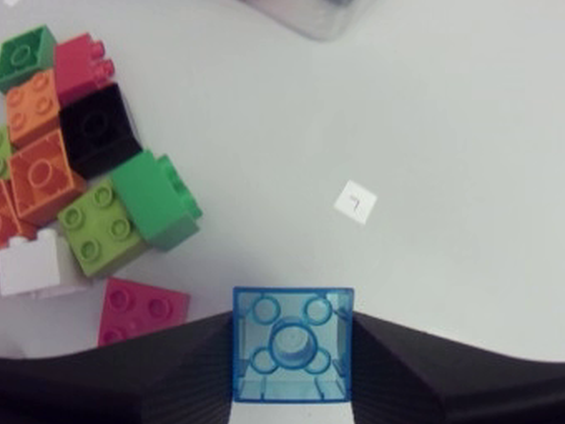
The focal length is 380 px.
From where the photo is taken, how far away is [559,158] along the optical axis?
0.611ft

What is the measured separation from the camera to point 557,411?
3.7cm

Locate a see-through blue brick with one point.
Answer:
[291, 345]

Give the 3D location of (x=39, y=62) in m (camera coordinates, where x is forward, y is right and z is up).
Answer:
(0.155, -0.126, 0.078)

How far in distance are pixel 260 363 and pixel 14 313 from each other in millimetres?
138

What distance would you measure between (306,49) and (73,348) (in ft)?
0.621

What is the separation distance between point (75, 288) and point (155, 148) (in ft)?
0.243

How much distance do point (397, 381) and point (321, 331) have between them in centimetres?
3.8

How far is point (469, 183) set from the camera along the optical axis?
177 mm

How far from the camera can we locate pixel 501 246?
170 mm

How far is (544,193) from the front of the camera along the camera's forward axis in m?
0.179

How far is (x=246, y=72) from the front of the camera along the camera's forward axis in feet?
0.604

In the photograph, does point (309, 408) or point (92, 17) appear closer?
point (309, 408)

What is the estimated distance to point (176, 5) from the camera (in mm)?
194

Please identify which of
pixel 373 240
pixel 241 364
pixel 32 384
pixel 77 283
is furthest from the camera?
pixel 373 240

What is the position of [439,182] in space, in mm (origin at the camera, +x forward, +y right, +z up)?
(176, 78, 15)

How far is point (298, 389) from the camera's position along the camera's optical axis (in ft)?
0.294
